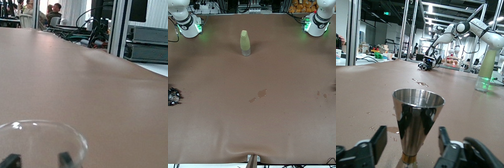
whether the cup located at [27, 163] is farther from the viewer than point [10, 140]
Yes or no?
No.
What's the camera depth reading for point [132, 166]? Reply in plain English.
Looks like 21.5 centimetres.
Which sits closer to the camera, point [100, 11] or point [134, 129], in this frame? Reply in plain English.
Point [134, 129] is nearer.
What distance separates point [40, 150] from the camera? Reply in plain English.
Approximately 19.6 centimetres.
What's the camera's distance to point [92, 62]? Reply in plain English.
The depth is 66.8 centimetres.
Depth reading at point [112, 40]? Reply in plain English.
I'd estimate 75.7 centimetres.
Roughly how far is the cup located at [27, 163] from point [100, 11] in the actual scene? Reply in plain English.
Close to 121.4 centimetres.
